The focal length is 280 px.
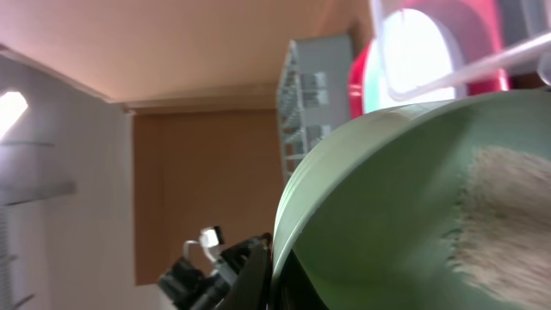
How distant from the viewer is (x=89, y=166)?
9.327 feet

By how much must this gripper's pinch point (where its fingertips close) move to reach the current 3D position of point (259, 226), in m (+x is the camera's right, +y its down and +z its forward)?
(-0.046, 0.218, 0.890)

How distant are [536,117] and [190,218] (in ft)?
3.165

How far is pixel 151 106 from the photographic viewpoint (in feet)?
3.213

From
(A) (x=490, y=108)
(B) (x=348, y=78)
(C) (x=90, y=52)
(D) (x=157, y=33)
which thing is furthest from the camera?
(C) (x=90, y=52)

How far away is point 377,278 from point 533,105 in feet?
0.327

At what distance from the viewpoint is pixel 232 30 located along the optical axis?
657 millimetres

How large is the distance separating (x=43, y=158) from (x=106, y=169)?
2.014 feet

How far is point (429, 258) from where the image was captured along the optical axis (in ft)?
0.441

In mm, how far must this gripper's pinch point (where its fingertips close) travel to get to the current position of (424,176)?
81

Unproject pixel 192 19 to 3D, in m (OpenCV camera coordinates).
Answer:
(-0.176, -0.296, 0.609)

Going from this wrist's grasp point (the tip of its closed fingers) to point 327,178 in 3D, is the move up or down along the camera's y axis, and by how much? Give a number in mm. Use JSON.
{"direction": "up", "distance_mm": 28}

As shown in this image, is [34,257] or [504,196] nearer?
[504,196]

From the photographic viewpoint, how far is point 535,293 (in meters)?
0.109

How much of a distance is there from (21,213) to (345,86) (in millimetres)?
3254

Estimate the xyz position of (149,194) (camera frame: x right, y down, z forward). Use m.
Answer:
(-0.422, 0.137, 0.954)

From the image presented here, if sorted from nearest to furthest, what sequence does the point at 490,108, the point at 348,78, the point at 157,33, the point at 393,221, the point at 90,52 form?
1. the point at 490,108
2. the point at 393,221
3. the point at 348,78
4. the point at 157,33
5. the point at 90,52

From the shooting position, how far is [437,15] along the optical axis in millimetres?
252

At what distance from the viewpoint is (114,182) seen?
2.859m

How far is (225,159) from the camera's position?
1000 millimetres

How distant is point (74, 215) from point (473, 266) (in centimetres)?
343.7

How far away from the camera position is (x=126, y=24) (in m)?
0.607

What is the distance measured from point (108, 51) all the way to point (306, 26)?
496mm

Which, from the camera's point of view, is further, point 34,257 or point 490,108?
point 34,257

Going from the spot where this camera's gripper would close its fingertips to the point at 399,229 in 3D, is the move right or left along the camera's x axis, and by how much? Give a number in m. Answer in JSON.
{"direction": "right", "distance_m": 0.063}

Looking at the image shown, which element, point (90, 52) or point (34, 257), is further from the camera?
point (34, 257)

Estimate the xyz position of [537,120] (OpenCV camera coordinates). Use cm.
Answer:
(10.2, -1.3, 10.6)
